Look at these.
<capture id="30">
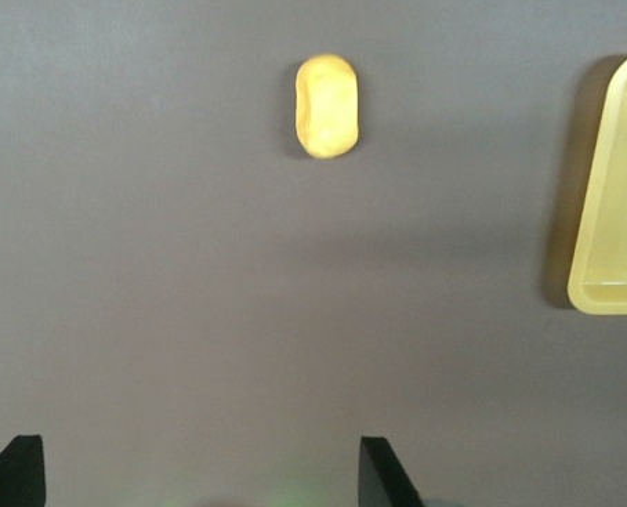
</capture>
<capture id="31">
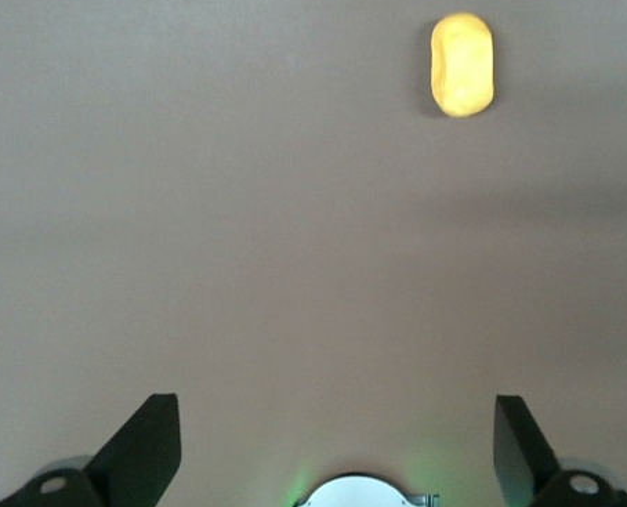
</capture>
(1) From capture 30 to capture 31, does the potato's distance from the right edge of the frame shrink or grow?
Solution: Shrink.
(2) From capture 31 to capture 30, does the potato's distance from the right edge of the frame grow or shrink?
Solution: Grow.
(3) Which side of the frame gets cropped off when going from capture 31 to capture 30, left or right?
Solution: Left.
